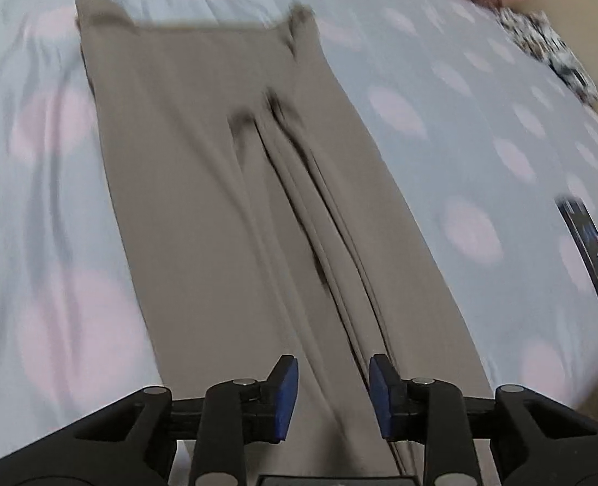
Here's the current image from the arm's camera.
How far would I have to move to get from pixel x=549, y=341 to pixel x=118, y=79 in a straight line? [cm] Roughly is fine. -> 42 centimetres
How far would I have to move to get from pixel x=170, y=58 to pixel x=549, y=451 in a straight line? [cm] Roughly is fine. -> 36 centimetres
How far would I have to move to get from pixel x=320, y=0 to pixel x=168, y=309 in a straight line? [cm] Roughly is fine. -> 49 centimetres
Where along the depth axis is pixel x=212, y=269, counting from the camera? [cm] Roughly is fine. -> 22 centimetres
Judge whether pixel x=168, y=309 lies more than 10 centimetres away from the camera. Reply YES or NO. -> YES
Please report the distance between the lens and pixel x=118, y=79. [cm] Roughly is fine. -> 27 centimetres
